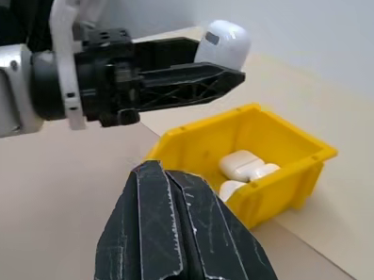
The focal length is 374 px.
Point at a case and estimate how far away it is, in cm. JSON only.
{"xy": [224, 44], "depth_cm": 24.6}
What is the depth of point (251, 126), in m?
0.44
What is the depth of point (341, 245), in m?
0.38
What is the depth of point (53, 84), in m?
0.25
